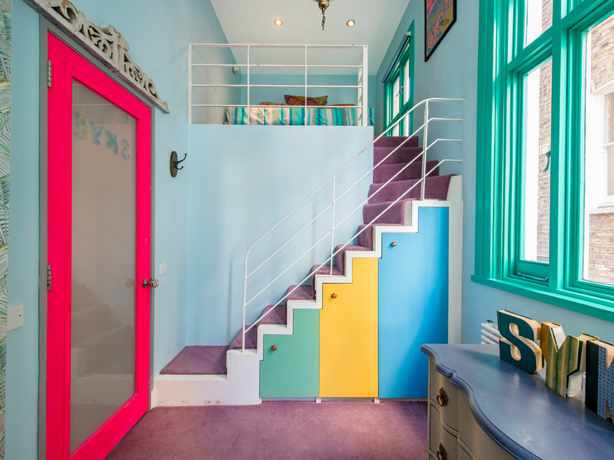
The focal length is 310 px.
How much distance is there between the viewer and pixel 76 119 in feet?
4.76

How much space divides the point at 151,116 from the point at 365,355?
230 centimetres

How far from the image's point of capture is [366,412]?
2.16 m

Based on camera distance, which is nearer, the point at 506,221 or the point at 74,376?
the point at 74,376

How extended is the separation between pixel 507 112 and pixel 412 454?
2.12 meters

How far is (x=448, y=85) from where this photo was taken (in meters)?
2.57

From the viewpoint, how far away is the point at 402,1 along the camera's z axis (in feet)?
11.9

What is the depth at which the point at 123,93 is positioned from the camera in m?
1.80

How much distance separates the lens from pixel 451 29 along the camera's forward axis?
253cm

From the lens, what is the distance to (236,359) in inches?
87.1

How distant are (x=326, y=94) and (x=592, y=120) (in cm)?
471

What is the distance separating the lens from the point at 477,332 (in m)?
2.06

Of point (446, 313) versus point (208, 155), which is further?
point (208, 155)

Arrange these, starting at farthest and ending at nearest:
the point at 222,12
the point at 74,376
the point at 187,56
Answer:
the point at 222,12 > the point at 187,56 > the point at 74,376

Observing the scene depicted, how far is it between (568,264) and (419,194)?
4.30 feet

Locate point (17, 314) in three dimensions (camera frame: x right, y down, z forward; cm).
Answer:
(-110, 32, 115)

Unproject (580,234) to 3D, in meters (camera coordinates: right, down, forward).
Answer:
(1.28, 0.02, 1.43)

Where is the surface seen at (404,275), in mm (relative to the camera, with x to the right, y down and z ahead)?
(712, 334, 2234)

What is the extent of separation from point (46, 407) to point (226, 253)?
1695 millimetres

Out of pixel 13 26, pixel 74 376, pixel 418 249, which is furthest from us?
pixel 418 249

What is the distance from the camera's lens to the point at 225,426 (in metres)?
2.01

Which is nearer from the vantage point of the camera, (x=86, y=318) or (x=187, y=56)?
(x=86, y=318)

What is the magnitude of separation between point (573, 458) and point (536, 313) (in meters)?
1.07
